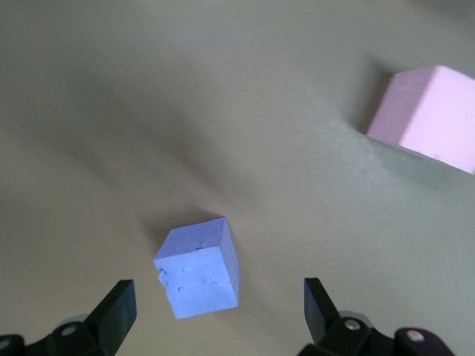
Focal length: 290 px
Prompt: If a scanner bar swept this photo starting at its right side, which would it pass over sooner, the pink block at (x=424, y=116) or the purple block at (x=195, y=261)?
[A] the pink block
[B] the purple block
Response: [A]

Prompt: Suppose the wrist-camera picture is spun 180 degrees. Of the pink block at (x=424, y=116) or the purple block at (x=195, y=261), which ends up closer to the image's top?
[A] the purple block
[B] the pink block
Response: [A]

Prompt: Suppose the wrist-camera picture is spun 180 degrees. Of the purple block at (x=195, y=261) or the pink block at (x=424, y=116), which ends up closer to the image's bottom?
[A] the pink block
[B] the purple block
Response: [A]

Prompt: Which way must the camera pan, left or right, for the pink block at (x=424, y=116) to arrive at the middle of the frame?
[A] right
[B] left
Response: [A]

